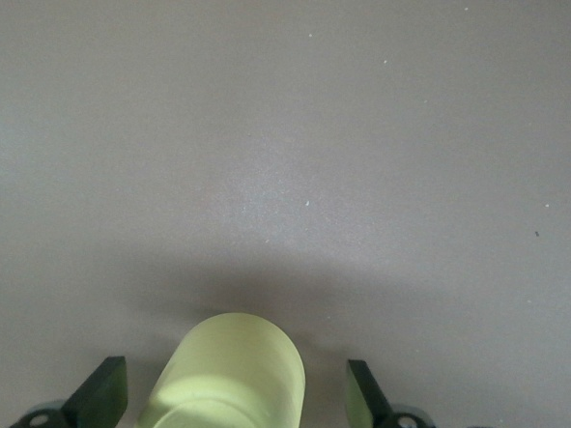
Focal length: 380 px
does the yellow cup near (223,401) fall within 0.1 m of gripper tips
yes
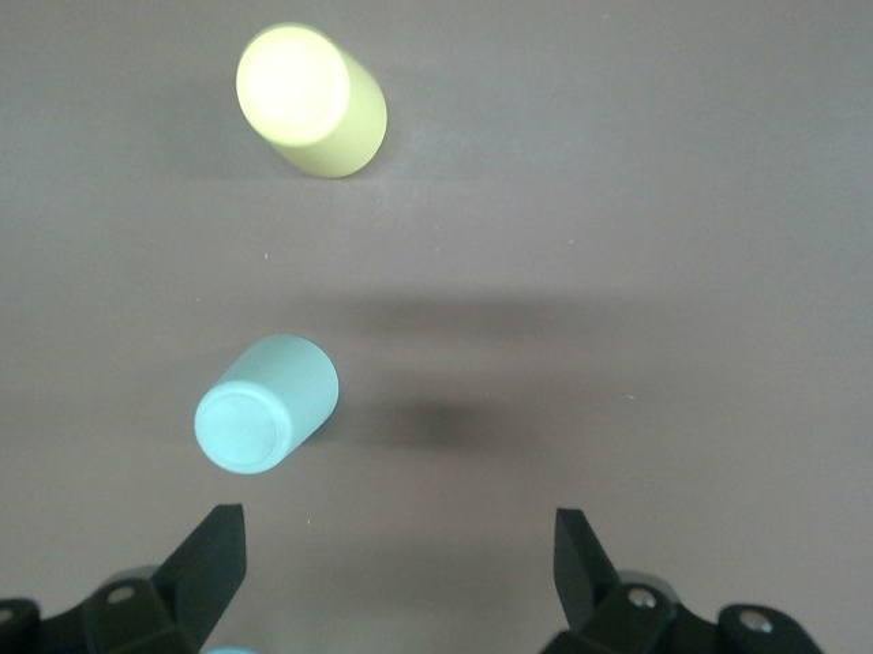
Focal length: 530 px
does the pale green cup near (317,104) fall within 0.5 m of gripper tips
yes
